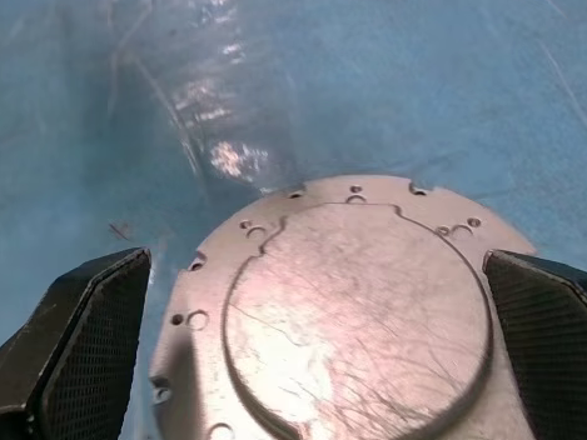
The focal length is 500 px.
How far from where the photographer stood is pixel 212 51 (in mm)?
243

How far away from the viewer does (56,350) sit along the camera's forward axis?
6.3cm

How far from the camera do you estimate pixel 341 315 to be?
0.322 feet

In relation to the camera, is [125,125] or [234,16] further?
[234,16]

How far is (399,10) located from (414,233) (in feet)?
0.559

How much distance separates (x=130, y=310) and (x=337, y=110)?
0.142 meters

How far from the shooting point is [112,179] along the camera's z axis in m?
0.201

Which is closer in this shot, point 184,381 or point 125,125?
point 184,381

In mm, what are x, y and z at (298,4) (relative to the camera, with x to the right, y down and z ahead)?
(2, -112, 258)

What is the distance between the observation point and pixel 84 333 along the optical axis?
2.68 inches

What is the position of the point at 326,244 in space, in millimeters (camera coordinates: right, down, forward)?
(7, 5, 110)

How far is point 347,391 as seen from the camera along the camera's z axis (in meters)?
0.088

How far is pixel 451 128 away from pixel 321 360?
0.131 meters

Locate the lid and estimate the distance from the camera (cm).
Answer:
(348, 331), 9.6 cm

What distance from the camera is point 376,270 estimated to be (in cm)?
10.4

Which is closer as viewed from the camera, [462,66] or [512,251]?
[512,251]

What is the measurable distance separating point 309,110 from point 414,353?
13.8cm

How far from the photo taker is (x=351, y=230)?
0.112 meters
